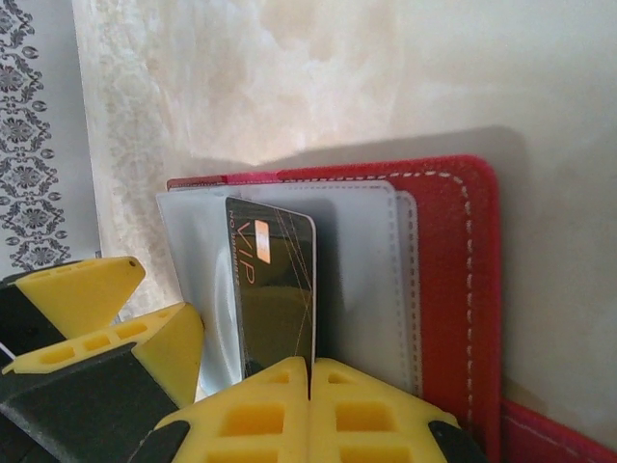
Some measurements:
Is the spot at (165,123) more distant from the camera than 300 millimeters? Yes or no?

No.

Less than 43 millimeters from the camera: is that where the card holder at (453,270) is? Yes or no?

No.

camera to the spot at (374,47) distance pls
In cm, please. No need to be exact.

7 centimeters from the camera.

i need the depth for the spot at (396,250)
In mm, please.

Looks like 73 millimeters.

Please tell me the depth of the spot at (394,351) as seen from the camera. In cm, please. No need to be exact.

I'd say 8 centimeters.

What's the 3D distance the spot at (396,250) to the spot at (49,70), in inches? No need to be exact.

Somewhere around 21 inches.

